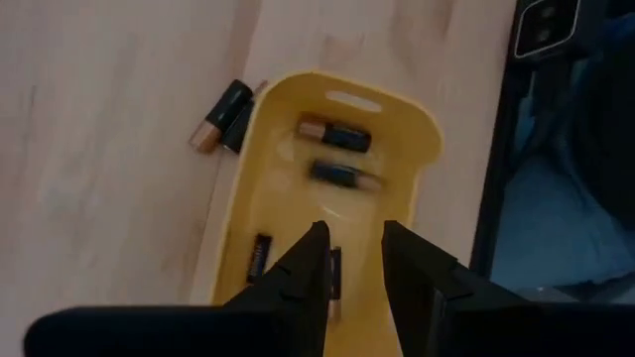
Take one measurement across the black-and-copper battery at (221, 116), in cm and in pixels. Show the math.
Physical span ≈ 4.9 cm
Opposite edges: (196, 150), (245, 85)
Span in the image = √((245 − 196)² + (150 − 85)²) = 81 px
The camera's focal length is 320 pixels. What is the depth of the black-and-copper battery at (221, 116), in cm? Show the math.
Depth = focal length × physical span / span in the image = 320 × 4.9 / 81 = 19.4 cm
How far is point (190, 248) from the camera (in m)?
0.20
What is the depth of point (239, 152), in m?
0.20
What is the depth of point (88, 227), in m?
0.18
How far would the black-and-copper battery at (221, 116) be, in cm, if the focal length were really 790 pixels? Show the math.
Depth = focal length × physical span / span in the image = 790 × 4.9 / 81 = 47.8 cm
